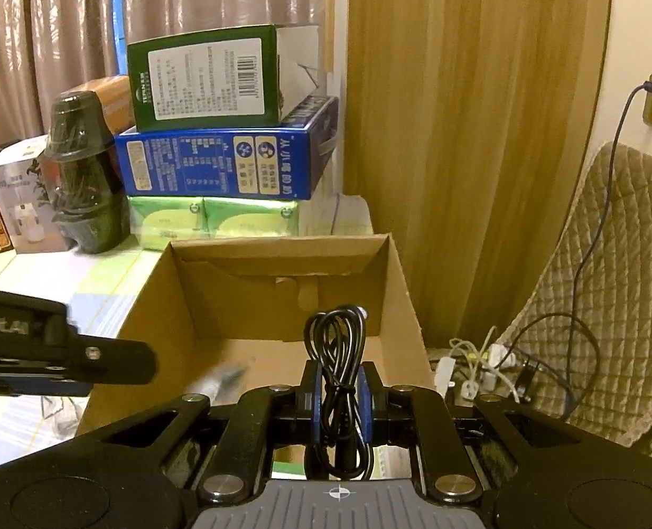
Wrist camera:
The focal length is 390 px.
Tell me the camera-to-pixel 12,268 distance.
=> Estimated at 54 cm.
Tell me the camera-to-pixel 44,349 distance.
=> Estimated at 9 cm.
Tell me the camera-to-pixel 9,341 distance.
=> Estimated at 8 cm.
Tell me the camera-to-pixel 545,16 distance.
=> Estimated at 52 cm.
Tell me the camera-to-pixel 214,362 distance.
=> Estimated at 40 cm.
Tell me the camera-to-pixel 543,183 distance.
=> Estimated at 72 cm.
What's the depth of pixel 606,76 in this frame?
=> Looks like 56 cm.
